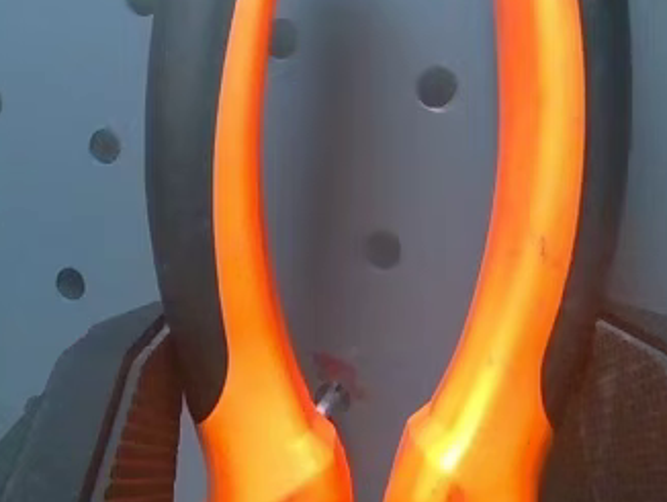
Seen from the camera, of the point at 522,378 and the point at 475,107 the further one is the point at 475,107.
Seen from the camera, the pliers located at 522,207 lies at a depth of 0.080 m.
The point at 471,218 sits 0.109 m from the camera.
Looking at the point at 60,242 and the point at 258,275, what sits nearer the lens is the point at 258,275.
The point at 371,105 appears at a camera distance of 0.110 m.
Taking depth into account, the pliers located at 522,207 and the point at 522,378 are 0.017 m apart.
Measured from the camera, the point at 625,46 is 0.078 m away.
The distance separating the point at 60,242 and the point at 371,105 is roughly 0.054 m.
